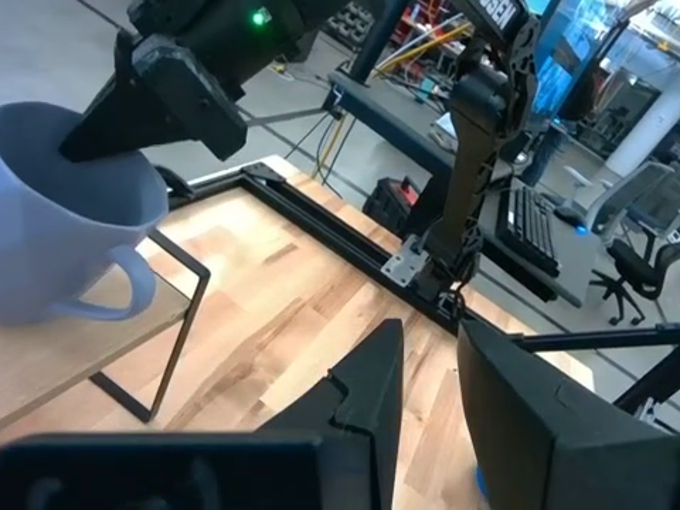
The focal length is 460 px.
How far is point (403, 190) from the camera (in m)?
2.407
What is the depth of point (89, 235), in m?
0.220
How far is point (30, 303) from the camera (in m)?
0.244
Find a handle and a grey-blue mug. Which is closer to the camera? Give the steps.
Handle: pixel (126, 257), depth ≈ 24.1 cm
Grey-blue mug: pixel (48, 218), depth ≈ 20.8 cm
Comparison: 20.8 < 24.1
Answer: grey-blue mug
